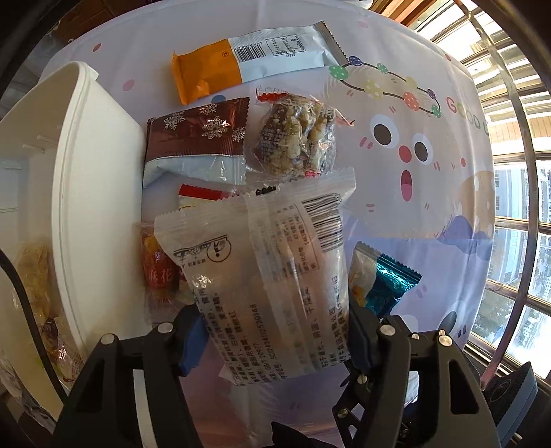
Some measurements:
Input: Depth-wise, which is further back, the orange-and-white bar wrapper at (248, 65) or the surface at (345, 381)?
Output: the surface at (345, 381)
Input: How far is the cartoon-printed purple tablecloth at (430, 214) from me, looking through this camera, in centimeters? Roughly is fine. Don't use digits.
Output: fifteen centimetres
Input: Say whether the brown snowflake-print packet at (196, 145) is located less than 6 centimetres from the camera that shot this. True or false?
Output: false
Input: Please report the distance between the lens and the surface at (447, 288). (Unit: centimeters) Roughly is fine. Don't use digits.
Output: seventeen centimetres
